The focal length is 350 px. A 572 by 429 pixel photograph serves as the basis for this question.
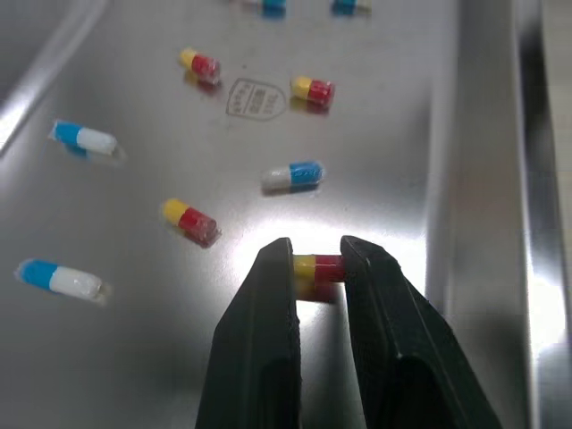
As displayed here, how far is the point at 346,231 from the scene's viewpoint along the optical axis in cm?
11.9

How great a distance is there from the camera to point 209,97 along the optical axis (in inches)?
5.61

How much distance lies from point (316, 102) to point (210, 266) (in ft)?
0.250

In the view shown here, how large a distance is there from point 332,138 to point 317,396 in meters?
0.088

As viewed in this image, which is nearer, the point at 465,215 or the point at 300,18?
the point at 465,215

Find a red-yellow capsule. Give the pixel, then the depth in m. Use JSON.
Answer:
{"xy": [318, 266], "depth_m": 0.101}

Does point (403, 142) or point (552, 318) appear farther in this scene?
point (403, 142)

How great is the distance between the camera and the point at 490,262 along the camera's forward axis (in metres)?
0.102

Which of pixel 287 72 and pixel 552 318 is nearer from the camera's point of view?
pixel 552 318

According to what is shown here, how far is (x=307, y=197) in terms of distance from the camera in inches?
4.89

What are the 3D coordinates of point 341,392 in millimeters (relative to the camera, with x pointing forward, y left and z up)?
(98, -15, -50)

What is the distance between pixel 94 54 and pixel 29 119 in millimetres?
39

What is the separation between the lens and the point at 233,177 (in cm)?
12.7

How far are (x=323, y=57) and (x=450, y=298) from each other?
0.110 metres

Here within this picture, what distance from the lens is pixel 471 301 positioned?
0.329 feet

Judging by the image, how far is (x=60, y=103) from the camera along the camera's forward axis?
14.0 centimetres

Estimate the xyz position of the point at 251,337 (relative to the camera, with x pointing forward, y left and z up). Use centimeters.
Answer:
(6.3, 0.6, -2.2)

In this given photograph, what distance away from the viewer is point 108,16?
16.1 centimetres
